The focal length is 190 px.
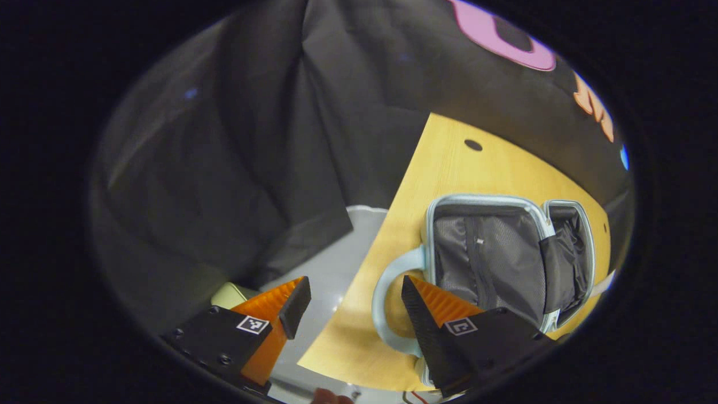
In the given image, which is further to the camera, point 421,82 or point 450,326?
point 421,82

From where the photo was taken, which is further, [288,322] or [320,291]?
[320,291]

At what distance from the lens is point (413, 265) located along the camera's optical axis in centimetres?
18.7

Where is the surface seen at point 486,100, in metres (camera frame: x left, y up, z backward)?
(-0.349, 0.320, -0.335)

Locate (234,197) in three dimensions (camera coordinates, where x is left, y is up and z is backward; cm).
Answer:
(34.2, 1.7, -42.0)

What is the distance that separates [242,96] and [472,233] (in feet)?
1.817

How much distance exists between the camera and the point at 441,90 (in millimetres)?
386

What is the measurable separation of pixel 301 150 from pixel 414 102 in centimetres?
39.3

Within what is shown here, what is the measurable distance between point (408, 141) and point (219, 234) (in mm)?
705

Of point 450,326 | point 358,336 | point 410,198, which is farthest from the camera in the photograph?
point 410,198

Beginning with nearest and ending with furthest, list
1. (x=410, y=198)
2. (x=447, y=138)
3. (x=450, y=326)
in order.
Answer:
(x=450, y=326), (x=410, y=198), (x=447, y=138)

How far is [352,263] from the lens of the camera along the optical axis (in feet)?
2.875

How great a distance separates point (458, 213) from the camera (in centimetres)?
21.8

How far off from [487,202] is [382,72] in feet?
1.560

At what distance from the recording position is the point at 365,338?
150mm

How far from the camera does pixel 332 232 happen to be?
88.2 cm

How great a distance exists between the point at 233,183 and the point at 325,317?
2.503ft

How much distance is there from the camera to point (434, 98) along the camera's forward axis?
0.424 meters

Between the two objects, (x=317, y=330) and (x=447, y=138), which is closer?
(x=447, y=138)

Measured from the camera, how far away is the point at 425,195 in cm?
27.0

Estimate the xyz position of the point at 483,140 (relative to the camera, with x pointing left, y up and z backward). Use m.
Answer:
(-0.335, 0.189, -0.385)

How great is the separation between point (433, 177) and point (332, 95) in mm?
439

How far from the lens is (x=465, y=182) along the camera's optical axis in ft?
0.954
